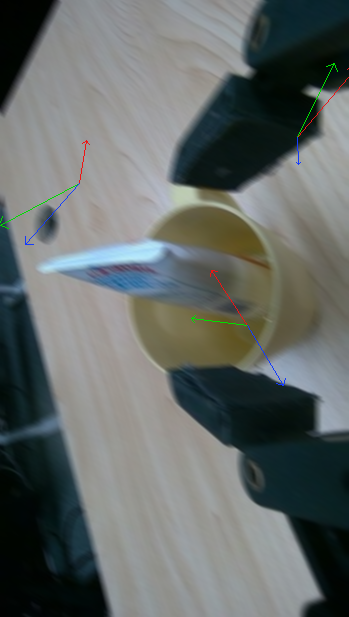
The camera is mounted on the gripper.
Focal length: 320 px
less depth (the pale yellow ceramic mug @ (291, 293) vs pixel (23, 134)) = the pale yellow ceramic mug @ (291, 293)
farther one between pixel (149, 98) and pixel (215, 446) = pixel (149, 98)
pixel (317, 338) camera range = 211 mm
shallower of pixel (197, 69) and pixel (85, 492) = pixel (197, 69)
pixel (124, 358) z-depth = 322 mm
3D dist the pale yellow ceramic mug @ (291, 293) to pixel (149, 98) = 278 mm
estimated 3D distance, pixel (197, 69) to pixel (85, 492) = 443 mm
